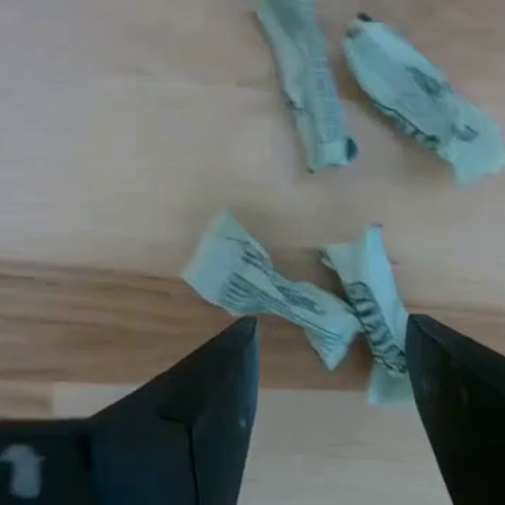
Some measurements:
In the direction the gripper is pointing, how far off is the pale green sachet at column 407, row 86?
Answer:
3.8 cm
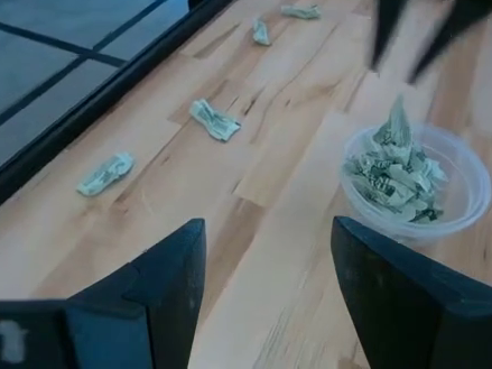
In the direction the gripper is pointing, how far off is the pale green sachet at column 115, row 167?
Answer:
23.0 cm
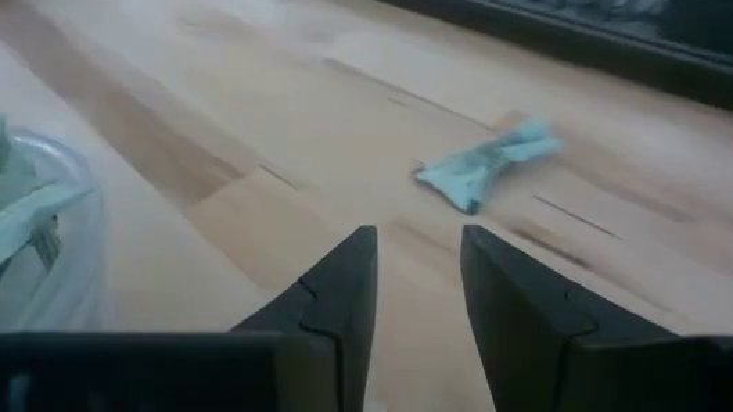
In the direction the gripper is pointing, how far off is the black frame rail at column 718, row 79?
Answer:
13.3 cm
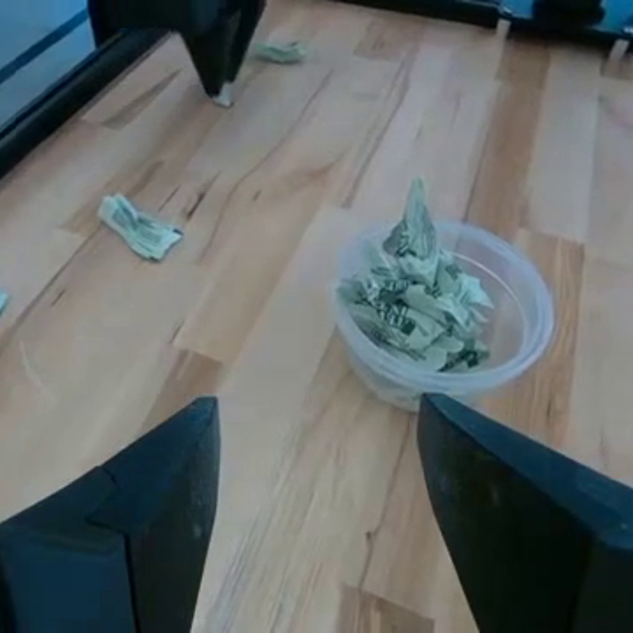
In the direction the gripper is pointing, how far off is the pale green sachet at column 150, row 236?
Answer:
27.0 cm
